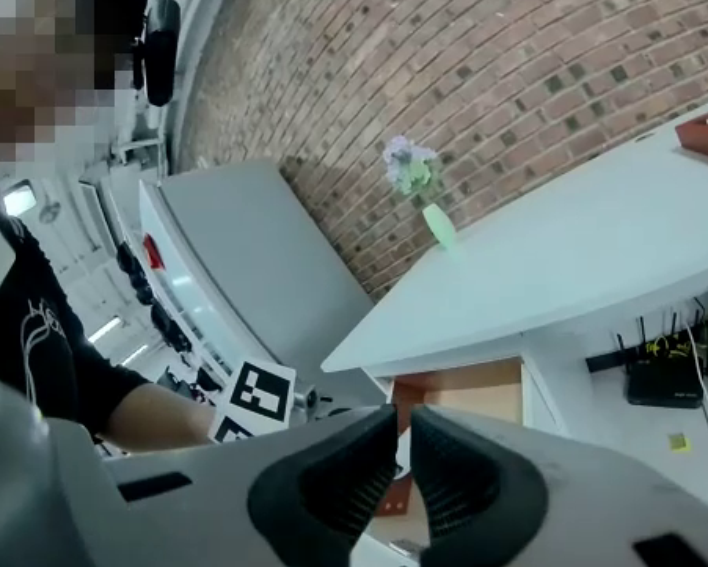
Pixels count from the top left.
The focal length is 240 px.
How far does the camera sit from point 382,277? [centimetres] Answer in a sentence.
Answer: From the viewpoint of this photo, point 382,277 is 112.8 centimetres away.
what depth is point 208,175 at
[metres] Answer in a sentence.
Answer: Point 208,175 lies at roughly 0.857 metres from the camera.
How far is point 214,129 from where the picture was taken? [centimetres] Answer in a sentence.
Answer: The camera is separated from point 214,129 by 134.2 centimetres.
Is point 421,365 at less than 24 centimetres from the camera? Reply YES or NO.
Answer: NO
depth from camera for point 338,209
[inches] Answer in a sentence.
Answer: The camera sees point 338,209 at a depth of 42.4 inches.
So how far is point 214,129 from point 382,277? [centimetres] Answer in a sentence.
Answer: Measured point to point, point 214,129 and point 382,277 are 147.2 centimetres apart.
